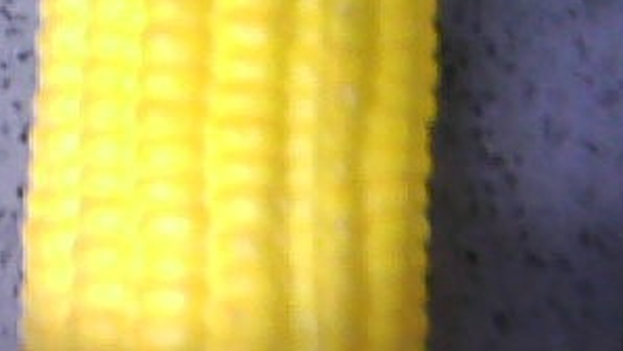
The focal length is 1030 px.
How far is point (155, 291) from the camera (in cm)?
11.3
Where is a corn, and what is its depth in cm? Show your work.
Pixel: (226, 224)
Endpoints: (25, 248), (424, 263)
Size in pixels = sqrt((424 - 25)**2 + (263 - 248)**2) = 399 px
Real size ~ 4.8 cm
Depth = focal length * real size / size in pixels = 1030 * 4.8 / 399 = 12.4 cm
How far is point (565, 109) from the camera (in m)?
0.160
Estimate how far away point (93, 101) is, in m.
0.118
